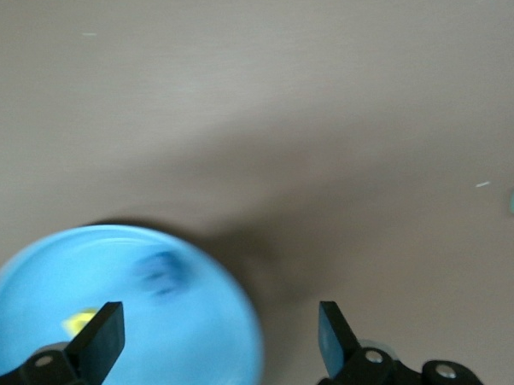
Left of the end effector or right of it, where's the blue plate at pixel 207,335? Easy: left.
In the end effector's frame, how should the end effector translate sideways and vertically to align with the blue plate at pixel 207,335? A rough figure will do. Move 0.02 m left and 0.06 m down.
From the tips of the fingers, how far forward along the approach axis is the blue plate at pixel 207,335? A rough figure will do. 0.08 m ahead.
